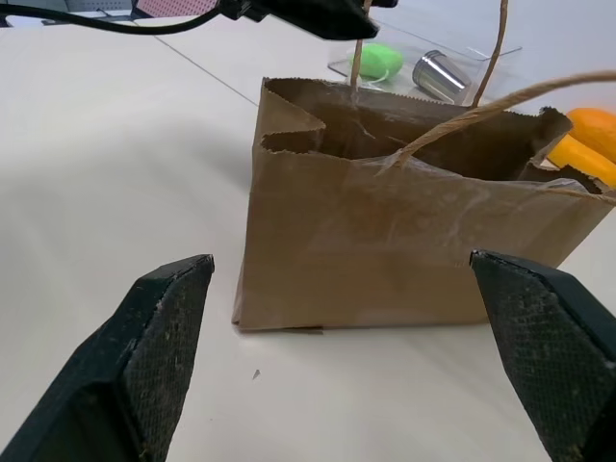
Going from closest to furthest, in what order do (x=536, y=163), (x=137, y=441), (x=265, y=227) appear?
1. (x=137, y=441)
2. (x=265, y=227)
3. (x=536, y=163)

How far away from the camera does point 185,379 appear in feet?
0.270

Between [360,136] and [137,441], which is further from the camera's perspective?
[360,136]

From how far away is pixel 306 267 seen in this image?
20.3 cm

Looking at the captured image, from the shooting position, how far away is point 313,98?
0.208 m

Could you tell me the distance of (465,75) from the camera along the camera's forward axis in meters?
0.552

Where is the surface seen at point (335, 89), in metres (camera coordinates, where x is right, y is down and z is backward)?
(0.018, -0.078, -0.209)

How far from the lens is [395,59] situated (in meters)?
0.589

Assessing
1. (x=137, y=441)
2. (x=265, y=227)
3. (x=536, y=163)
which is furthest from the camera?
(x=536, y=163)

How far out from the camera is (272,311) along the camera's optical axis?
227mm

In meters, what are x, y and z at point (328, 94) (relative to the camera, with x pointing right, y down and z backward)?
(0.014, -0.075, -0.209)

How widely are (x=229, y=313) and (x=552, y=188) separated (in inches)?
7.93

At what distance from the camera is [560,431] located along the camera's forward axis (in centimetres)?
6.7

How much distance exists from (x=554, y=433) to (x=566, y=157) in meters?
0.542

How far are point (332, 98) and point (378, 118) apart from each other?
3.0cm

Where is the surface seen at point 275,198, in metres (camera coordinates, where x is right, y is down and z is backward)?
(-0.012, -0.014, -0.165)

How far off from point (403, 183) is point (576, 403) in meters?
0.118

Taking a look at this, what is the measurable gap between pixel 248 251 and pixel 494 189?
12.1 centimetres

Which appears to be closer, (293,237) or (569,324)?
(569,324)

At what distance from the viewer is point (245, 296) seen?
8.43 inches

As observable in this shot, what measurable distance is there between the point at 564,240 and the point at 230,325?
0.200 metres

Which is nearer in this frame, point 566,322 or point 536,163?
point 566,322

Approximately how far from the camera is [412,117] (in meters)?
0.221
